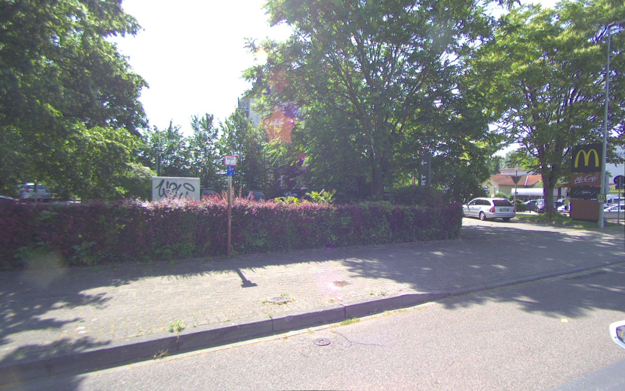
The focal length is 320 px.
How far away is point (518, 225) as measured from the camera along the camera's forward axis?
51.3 feet

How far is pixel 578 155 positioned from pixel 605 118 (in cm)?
221

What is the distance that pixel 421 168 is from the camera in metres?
12.4

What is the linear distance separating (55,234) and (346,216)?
5.86 meters

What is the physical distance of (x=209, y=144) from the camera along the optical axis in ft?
94.3

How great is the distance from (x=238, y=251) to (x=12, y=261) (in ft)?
11.8

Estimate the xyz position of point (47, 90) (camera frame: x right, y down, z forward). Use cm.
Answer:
(-471, -182, 564)

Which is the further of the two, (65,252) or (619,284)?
(619,284)

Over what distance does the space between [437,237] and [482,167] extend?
73.3ft

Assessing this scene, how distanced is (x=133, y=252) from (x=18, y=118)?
132 inches

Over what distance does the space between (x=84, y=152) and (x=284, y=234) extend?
5686 millimetres

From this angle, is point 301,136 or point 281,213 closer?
point 281,213

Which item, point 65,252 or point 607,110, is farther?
point 607,110

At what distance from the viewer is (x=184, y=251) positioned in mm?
6278

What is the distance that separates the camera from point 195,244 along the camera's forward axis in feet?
20.9

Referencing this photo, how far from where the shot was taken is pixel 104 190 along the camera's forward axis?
330 inches

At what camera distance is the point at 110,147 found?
8.17m

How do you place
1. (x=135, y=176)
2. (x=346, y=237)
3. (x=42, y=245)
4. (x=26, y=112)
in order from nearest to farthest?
(x=42, y=245) → (x=26, y=112) → (x=346, y=237) → (x=135, y=176)

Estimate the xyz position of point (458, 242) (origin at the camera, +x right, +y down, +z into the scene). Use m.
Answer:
(4.36, 1.30, 9.74)

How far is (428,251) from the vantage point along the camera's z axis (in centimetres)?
817

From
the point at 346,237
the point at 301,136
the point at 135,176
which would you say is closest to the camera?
the point at 346,237

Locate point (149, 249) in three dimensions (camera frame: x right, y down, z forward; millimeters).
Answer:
(-3087, 921, 5969)

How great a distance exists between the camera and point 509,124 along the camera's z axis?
19.0 m
